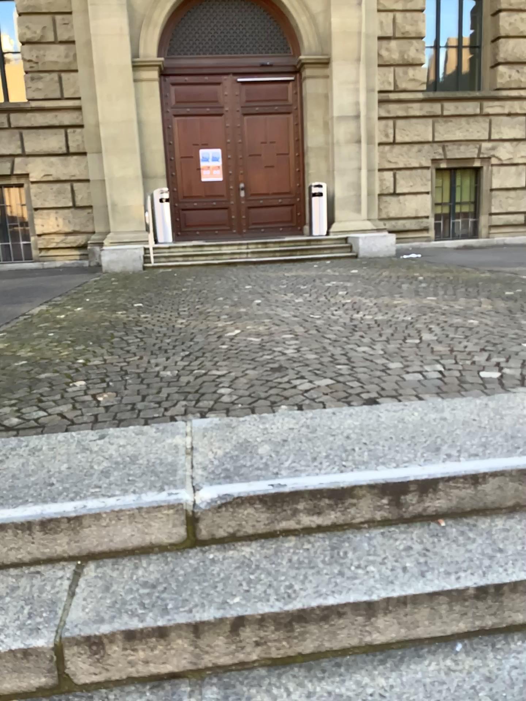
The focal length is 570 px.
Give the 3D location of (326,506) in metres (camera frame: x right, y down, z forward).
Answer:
(0.20, 0.50, 1.76)

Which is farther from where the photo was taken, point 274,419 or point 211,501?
point 274,419

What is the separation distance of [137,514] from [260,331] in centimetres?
250

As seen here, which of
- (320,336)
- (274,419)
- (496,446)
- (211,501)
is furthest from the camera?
(320,336)

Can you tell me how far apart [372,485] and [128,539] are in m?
0.75

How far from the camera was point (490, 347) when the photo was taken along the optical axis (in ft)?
10.8

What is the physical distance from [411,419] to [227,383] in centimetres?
99

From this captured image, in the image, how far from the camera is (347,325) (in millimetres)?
4105

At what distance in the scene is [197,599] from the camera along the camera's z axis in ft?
4.81

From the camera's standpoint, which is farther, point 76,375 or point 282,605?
point 76,375

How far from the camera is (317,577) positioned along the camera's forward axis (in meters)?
1.52

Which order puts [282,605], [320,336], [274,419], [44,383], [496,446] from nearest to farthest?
1. [282,605]
2. [496,446]
3. [274,419]
4. [44,383]
5. [320,336]

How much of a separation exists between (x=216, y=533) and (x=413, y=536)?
583 millimetres

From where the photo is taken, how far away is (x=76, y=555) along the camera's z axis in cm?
166

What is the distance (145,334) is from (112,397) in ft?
4.94

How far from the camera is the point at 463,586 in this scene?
4.85ft

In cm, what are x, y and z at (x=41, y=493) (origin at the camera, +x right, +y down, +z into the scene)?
(-69, 47, 179)

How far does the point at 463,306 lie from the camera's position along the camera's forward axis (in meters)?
4.50

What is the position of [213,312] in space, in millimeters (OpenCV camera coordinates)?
(-409, -260, 4871)

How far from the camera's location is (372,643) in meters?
1.47

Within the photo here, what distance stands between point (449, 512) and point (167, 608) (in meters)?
0.90

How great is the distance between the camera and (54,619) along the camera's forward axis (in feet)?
4.66
